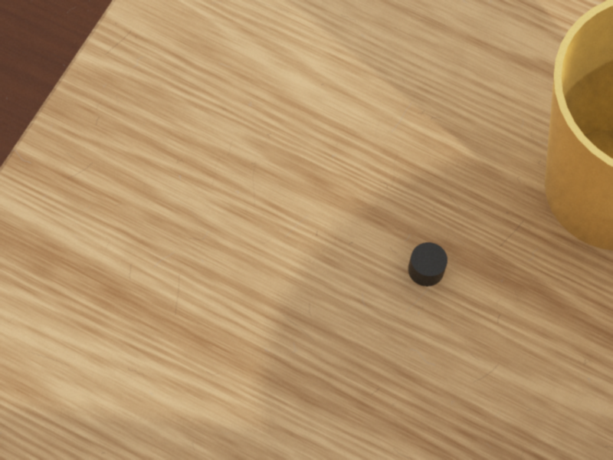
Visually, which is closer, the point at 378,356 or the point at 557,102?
the point at 557,102

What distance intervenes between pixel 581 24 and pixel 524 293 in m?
0.12

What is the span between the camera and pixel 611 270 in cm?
80.0

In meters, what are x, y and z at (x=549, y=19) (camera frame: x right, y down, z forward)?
(0.113, -0.098, 0.853)

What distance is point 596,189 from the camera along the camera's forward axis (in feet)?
2.44

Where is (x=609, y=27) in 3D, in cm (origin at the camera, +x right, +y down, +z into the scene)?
(12.5, -8.4, 75.9)

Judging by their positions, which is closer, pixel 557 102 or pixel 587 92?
pixel 557 102

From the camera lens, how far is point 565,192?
0.78 m

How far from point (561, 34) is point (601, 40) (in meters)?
0.09

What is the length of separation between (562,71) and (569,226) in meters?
0.09

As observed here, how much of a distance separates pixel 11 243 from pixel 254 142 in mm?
116

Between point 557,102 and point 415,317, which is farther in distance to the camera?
point 415,317

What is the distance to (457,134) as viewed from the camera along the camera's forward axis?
0.82 meters

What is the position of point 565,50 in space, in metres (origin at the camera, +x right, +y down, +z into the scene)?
(0.104, -0.072, 0.736)

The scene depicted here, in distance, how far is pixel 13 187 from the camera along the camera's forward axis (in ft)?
2.62

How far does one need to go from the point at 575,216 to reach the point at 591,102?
2.11 inches

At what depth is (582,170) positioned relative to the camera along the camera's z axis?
740 millimetres

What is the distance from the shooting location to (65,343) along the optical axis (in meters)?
0.77

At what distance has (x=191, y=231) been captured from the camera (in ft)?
2.61

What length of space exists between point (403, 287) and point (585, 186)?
0.09 m

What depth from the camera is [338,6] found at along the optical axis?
849 mm
